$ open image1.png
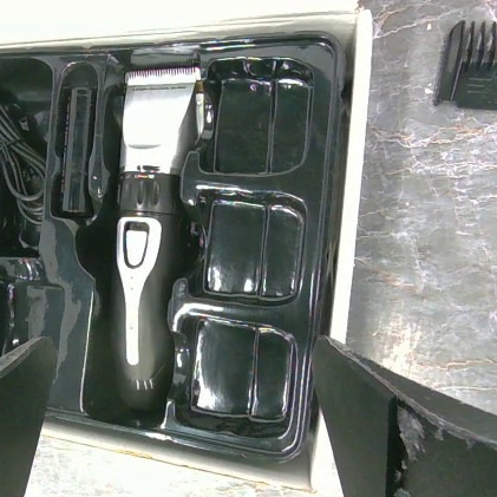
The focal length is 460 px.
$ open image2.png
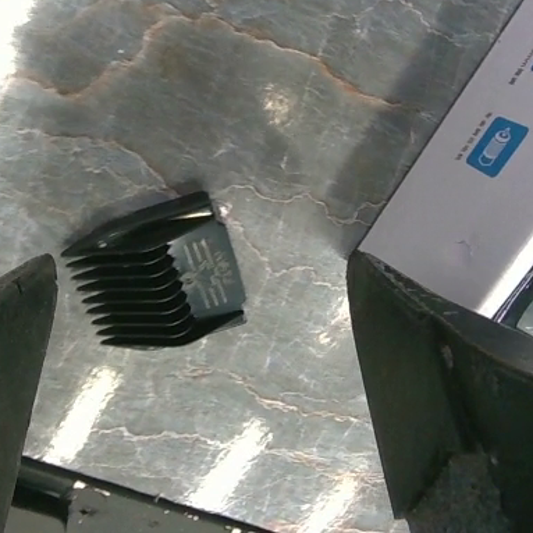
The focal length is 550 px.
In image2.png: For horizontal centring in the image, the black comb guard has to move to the right.
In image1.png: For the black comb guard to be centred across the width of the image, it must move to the left.
